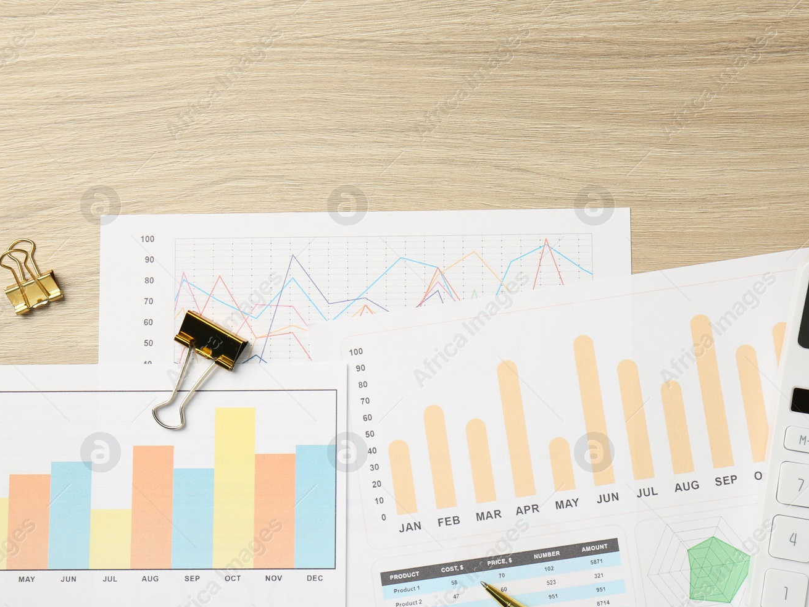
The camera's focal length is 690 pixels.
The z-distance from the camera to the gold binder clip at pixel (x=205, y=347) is 269 millimeters.
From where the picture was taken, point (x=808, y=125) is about 275 millimeters away.
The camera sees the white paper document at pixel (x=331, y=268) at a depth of 276 millimeters.
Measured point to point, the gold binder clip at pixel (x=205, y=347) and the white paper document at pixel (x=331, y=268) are 58 millimeters apart.
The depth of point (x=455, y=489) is 271 millimeters.
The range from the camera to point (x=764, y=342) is 270 millimeters.
